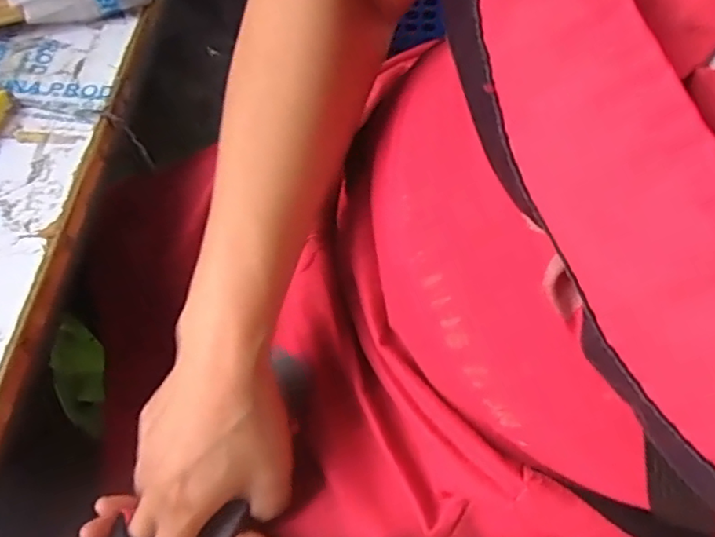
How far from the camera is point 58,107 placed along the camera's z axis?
435 mm

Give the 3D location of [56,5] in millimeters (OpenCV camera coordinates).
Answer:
(-242, -212, 468)

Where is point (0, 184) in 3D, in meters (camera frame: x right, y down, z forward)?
(-0.247, -0.058, 0.398)

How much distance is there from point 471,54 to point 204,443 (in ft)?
0.716

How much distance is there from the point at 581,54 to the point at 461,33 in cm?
6.0

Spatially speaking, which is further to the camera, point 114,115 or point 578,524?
point 114,115

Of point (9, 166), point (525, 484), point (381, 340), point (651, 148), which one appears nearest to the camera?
point (651, 148)

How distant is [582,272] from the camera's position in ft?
0.547

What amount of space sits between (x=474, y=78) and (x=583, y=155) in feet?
0.181

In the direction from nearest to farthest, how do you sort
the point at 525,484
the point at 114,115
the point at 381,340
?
the point at 525,484 → the point at 381,340 → the point at 114,115

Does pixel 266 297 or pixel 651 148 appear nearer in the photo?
pixel 651 148

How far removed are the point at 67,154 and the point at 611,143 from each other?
38.1cm

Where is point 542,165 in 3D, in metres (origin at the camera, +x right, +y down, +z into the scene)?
(0.055, -0.030, 0.172)

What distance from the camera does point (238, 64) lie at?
0.312 meters

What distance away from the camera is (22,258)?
369 millimetres

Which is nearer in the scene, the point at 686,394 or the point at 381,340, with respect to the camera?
the point at 686,394

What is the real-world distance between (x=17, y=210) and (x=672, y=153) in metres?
0.390

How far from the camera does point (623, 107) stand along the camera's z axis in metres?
0.154

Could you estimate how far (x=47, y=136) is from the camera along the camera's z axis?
0.421 metres

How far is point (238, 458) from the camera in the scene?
0.955 ft

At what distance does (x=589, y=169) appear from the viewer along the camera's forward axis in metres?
0.162

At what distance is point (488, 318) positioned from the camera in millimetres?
258

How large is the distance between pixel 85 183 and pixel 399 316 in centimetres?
25.3
